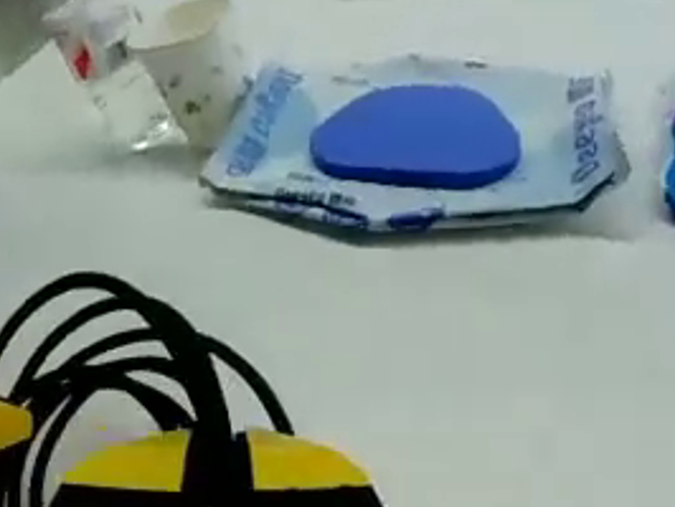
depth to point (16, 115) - 0.47 m.
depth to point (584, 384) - 0.18 m.
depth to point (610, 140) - 0.21 m.
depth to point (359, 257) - 0.24 m.
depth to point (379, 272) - 0.23 m.
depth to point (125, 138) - 0.35 m.
